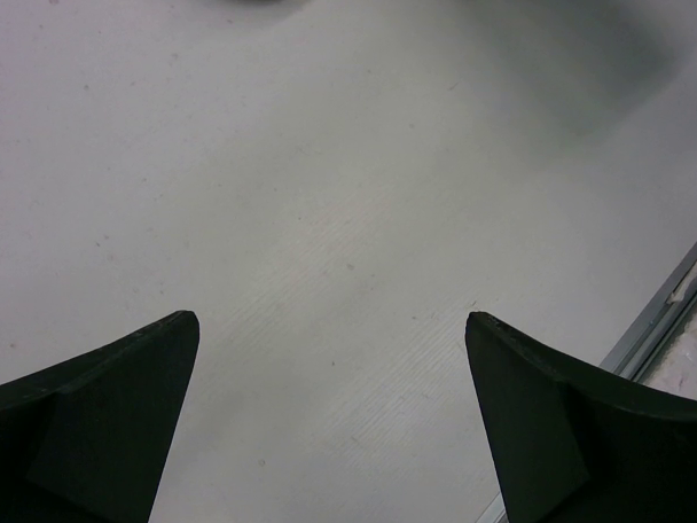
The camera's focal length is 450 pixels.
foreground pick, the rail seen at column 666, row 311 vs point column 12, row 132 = Point column 12, row 132.
